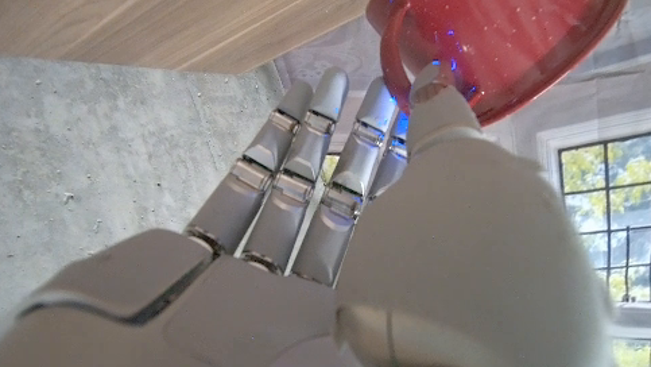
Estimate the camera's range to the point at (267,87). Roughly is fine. 73 cm
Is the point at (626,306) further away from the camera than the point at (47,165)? yes
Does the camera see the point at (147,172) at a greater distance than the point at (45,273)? yes
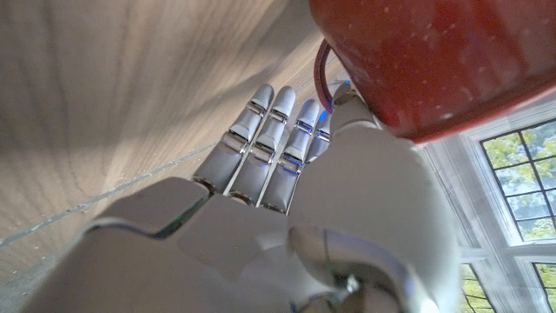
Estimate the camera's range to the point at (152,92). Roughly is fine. 9 cm
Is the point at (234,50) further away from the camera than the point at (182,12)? yes
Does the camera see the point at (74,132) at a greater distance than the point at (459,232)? no
